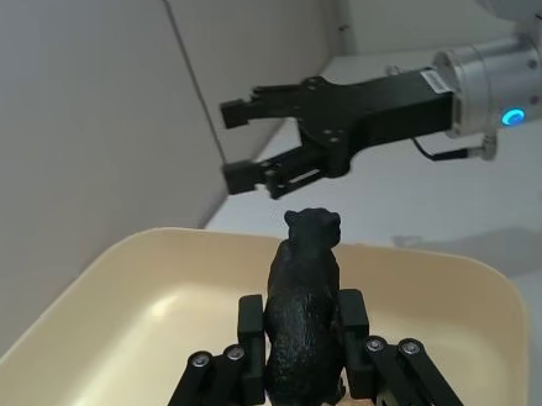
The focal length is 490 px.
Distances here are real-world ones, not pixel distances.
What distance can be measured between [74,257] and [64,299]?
0.041 meters

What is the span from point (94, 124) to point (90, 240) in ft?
0.328

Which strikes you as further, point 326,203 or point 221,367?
point 326,203

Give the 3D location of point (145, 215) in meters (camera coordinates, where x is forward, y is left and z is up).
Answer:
(0.492, 0.127, -0.013)

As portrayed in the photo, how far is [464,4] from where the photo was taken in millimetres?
820

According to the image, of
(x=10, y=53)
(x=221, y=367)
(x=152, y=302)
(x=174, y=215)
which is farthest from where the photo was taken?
(x=174, y=215)

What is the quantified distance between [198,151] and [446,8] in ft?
1.766

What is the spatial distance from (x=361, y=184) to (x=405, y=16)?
0.458 m

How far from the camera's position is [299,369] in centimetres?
15.0

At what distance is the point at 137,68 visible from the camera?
0.463 meters

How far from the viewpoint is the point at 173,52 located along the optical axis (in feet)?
1.688

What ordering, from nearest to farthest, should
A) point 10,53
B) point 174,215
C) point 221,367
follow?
1. point 221,367
2. point 10,53
3. point 174,215

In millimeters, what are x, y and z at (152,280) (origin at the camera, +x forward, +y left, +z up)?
(466, 114, -75)

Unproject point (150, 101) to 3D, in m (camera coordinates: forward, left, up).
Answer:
(0.486, 0.120, 0.100)

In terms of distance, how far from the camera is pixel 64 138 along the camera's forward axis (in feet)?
1.268

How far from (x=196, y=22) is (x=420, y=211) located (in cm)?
32.1

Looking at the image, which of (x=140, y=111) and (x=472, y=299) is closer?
(x=472, y=299)

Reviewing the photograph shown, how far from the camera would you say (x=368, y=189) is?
1.798 feet

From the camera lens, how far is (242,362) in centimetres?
14.9

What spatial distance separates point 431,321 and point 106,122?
318mm

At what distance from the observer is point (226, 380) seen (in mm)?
141

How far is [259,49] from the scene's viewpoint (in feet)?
2.297

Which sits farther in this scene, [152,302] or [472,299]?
[152,302]
